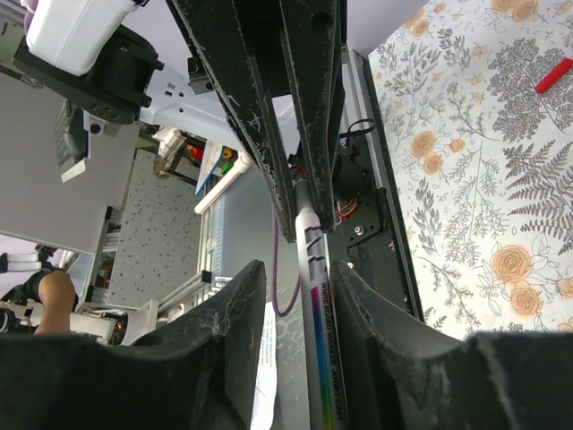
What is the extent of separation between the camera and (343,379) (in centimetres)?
10.3

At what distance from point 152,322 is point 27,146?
5.474ft

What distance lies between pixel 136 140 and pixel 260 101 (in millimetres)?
2621

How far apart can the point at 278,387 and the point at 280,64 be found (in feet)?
1.861

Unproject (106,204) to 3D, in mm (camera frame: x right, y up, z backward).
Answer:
(-1047, 59, -2277)

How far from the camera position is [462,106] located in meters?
0.510

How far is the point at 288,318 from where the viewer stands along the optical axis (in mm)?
648

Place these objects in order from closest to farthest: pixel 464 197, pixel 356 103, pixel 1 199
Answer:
pixel 464 197, pixel 356 103, pixel 1 199

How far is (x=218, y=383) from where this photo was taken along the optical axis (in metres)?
0.068

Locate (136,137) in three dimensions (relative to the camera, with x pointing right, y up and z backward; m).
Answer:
(-0.974, 0.503, -2.548)

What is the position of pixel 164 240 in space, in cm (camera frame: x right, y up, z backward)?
(-74.3, -15.6, -238.1)

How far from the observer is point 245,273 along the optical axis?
0.401ft

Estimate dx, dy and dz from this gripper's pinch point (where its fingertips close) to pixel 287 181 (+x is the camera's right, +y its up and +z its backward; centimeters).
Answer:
(-0.4, 3.3, -0.4)

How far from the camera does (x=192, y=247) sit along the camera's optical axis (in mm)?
2471

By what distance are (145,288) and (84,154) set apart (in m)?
1.603

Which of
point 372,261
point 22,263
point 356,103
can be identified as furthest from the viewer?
point 22,263

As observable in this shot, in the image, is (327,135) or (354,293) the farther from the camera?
(327,135)

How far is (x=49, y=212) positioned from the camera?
2087 millimetres

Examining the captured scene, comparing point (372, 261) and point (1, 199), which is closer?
point (372, 261)

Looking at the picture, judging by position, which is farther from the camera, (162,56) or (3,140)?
(3,140)

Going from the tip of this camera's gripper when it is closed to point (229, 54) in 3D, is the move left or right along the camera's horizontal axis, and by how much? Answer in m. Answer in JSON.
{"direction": "left", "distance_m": 0.024}

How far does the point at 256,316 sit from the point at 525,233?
376 millimetres

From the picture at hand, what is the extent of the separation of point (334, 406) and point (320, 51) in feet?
0.377

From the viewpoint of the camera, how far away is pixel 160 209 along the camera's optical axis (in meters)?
2.446

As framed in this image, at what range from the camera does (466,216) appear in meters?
0.454

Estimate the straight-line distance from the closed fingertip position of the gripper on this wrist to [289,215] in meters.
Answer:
0.021

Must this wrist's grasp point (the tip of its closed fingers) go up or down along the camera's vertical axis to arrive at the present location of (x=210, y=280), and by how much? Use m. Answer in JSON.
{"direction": "down", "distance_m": 0.135}
